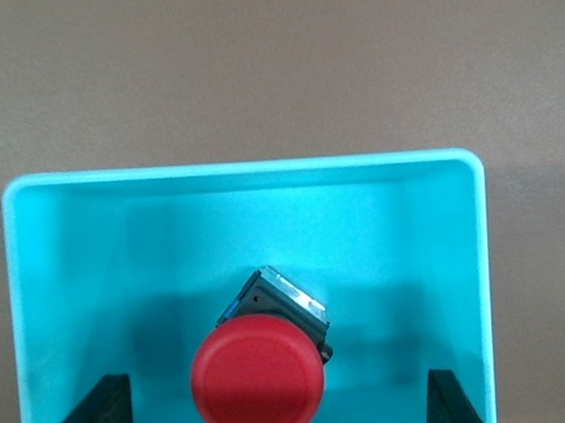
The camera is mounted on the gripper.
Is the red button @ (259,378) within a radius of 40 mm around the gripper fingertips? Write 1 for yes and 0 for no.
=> 1
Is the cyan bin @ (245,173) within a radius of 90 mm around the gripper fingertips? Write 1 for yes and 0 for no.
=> 1
